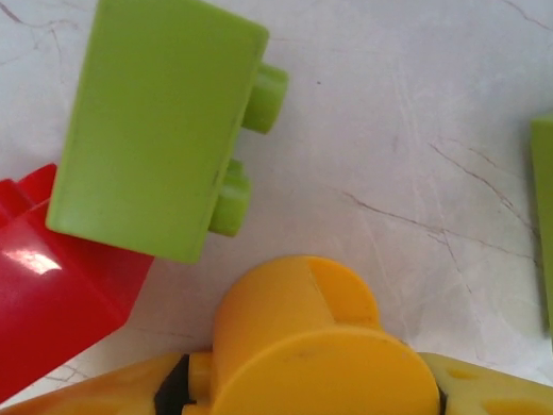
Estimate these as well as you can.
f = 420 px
[request] What's the range from the camera to the red brick at pixel [23, 291]?
[reply] 5.4 centimeters
[request] Depth order question: does the lime green brick at pixel [156, 114] come after the point at [454, 287] going away from the camera? Return a boolean.
[reply] false
[request] How far is it from the lime green brick at pixel [156, 114] over to the round yellow brick at pixel [316, 333]?
[reply] 3.7 centimeters
[request] Quick one: depth of the point at [495, 220]?
[reply] 9.6 centimeters
[request] Can you tell how far the round yellow brick at pixel [316, 333] is from the camera?
[reply] 6.1 centimeters
[request] Straight-line distance, the red brick at pixel [23, 291] to the point at [454, 287]?
[reply] 8.8 centimeters
[request] Compare the depth of the point at [65, 48] and the point at [508, 351]. Which is farther?
[reply] the point at [508, 351]
